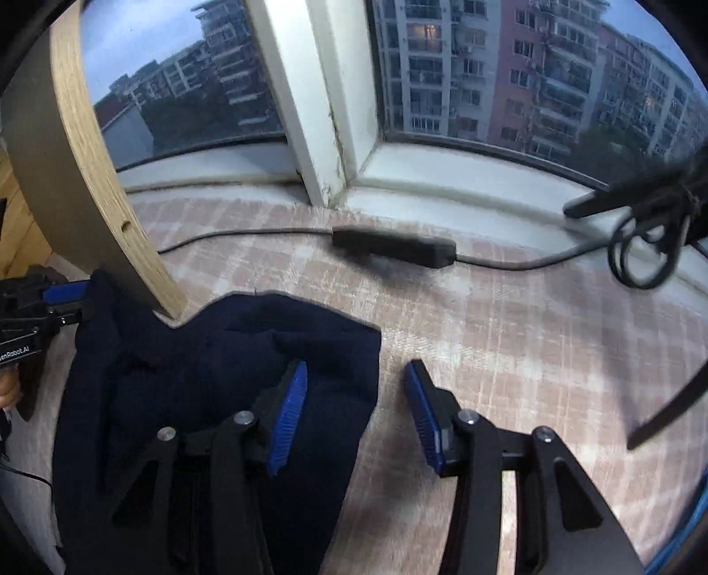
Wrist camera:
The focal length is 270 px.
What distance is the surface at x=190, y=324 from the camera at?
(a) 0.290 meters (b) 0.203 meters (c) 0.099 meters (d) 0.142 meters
d

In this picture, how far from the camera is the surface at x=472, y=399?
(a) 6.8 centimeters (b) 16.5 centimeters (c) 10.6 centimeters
c

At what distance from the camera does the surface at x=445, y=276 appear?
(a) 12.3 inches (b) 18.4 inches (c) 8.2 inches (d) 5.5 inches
d

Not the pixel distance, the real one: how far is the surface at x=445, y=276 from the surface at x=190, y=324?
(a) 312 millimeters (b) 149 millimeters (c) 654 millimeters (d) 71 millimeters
b

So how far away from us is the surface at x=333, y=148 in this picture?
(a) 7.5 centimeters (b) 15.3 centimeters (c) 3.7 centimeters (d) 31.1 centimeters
b

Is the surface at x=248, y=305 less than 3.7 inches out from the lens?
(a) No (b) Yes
a

